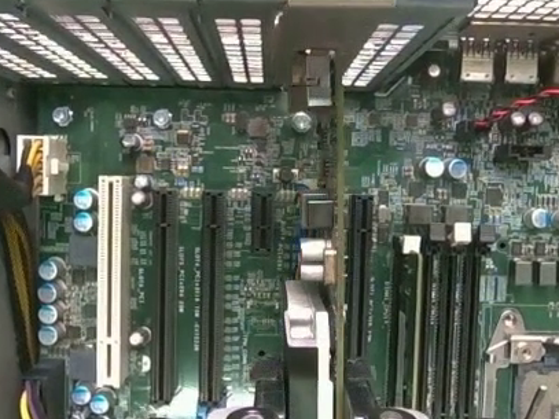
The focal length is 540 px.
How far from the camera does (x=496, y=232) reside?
232 millimetres

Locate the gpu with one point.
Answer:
(308, 349)

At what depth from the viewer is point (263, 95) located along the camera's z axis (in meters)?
0.228

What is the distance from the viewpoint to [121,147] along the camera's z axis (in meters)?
0.227

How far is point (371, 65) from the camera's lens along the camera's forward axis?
181 millimetres

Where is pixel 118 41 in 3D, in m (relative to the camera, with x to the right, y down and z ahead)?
(-0.047, -0.049, 0.157)

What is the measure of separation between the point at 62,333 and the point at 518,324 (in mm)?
194

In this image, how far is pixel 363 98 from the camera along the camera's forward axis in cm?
22.9

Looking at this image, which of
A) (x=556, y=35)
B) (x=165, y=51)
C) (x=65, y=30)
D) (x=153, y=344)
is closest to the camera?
(x=65, y=30)

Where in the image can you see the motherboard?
(242, 150)

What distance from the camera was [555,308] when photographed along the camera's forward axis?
0.233m

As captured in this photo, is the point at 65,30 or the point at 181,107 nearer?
the point at 65,30

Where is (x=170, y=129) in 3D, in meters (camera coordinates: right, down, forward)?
(-0.046, -0.033, 0.227)

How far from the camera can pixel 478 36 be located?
206mm

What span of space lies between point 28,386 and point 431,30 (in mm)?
188

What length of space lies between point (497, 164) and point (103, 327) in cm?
17.7

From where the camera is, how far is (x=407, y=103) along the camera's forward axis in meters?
0.229

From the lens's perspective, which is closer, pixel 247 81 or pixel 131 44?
pixel 131 44

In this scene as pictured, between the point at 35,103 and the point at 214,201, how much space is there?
87 mm
